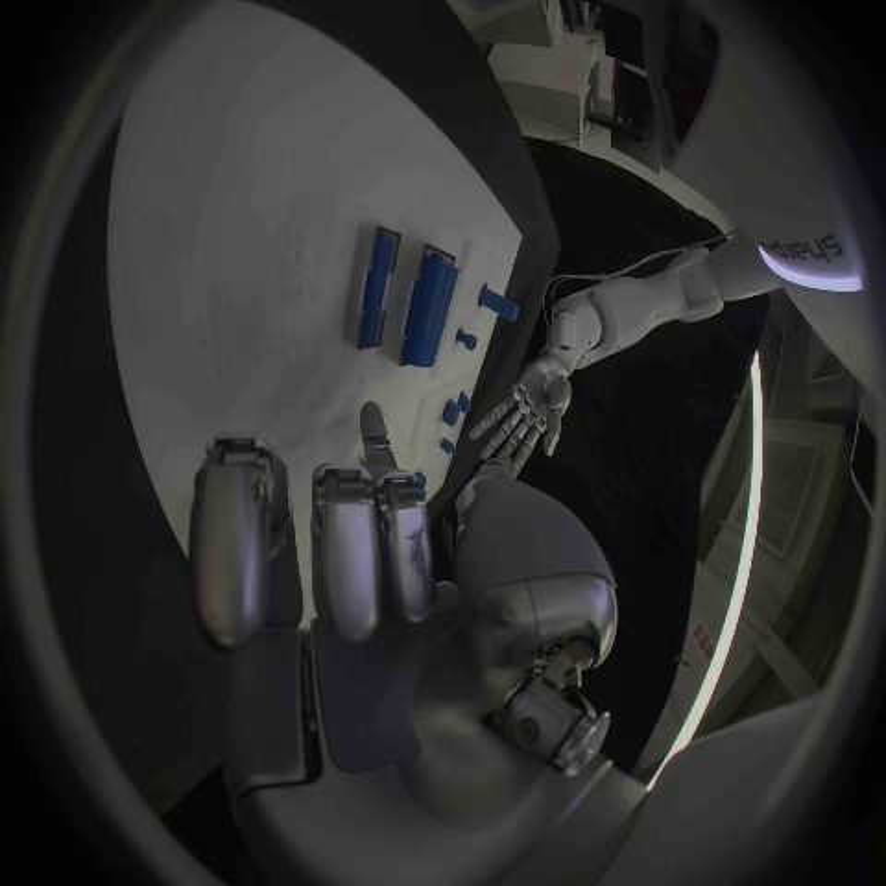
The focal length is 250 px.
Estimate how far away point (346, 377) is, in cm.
16.3
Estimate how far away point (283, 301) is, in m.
0.101
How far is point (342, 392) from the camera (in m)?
0.166
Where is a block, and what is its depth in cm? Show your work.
Position in the image: (431, 305)
Endpoints: (409, 303), (447, 313)
Size in the image = √((447 − 409)² + (313 − 303)²) = 39 px
Physical size ≈ 2.7 cm
Distance = focal length × physical size / size in the image = 250 × 2.7 / 39 = 17.3 cm
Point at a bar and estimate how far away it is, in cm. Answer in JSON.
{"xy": [375, 287], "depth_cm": 13.2}
